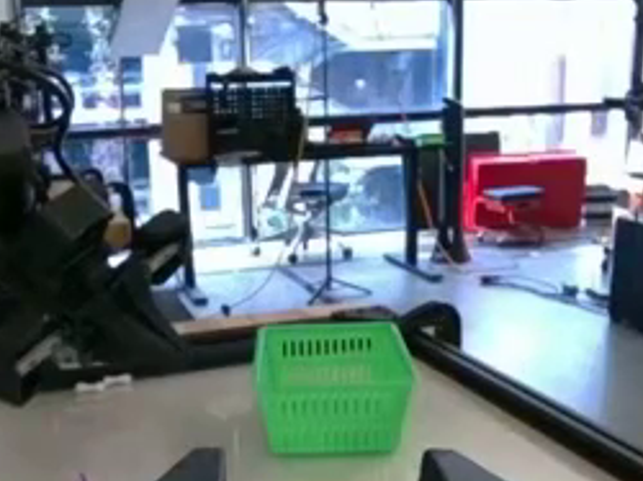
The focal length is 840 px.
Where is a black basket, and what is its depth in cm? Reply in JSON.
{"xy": [253, 114], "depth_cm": 356.3}
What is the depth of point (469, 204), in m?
4.38
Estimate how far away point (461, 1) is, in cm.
407.1
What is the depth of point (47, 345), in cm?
57.3
